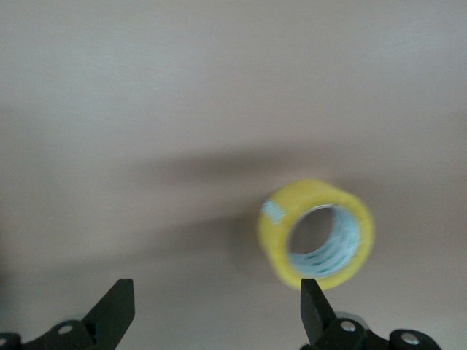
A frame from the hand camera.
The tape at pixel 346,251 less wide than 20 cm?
Yes

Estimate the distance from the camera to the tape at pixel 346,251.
Maybe 30.4 cm.

